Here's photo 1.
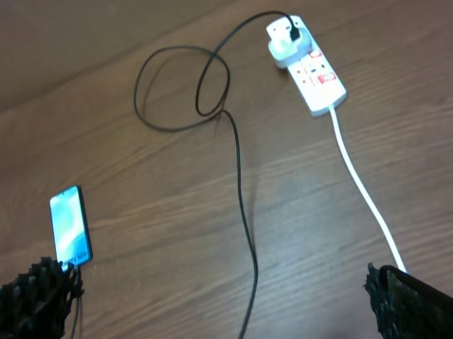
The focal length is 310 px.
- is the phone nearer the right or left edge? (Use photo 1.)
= left
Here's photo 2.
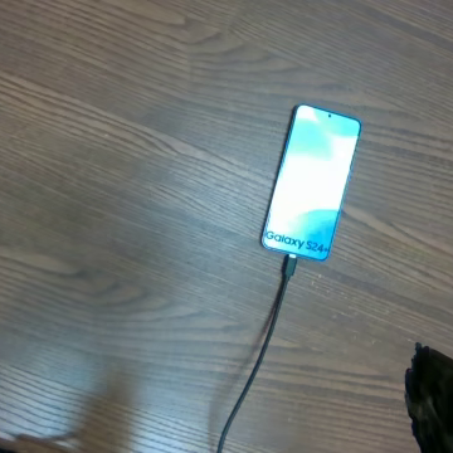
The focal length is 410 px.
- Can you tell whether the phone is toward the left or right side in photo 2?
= right
